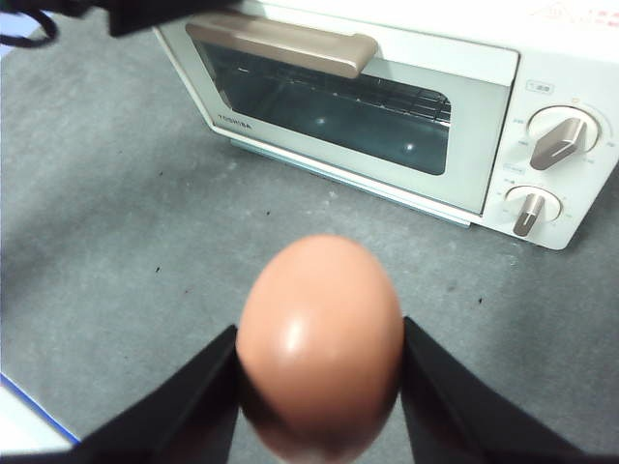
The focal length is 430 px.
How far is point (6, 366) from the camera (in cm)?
41.0
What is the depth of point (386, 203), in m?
0.425
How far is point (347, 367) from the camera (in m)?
0.095
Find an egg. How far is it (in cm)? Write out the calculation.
Location: (321, 333)
Edges: (236, 349), (401, 349)
Apparent size = 401 - 236 = 165 px
True size ~ 3.9 cm
Depth = focal length * true size / apparent size = 430 * 3.9 / 165 = 10.2 cm
